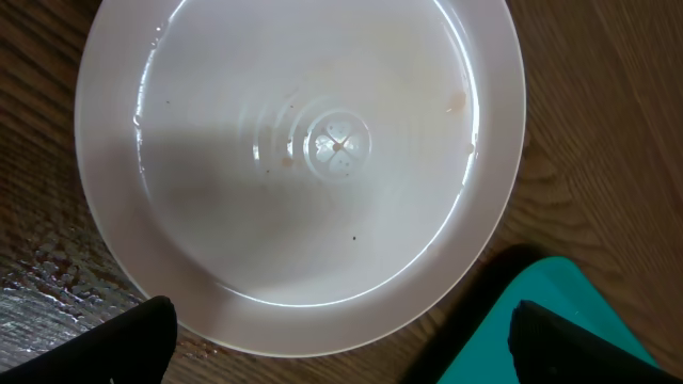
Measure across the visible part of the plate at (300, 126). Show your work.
Real size ≈ 18.8 cm
Opposite edges: (81, 178), (513, 178)
Apparent size = 513 - 81 = 432 px
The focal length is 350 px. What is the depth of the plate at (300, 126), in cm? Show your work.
Depth = focal length · real size / apparent size = 350 · 18.8 / 432 = 15.2 cm
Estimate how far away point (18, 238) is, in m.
0.127
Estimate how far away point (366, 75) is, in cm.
16.4
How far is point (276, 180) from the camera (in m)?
0.159
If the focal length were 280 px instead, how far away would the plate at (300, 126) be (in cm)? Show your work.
Depth = focal length · real size / apparent size = 280 · 18.8 / 432 = 12.2 cm
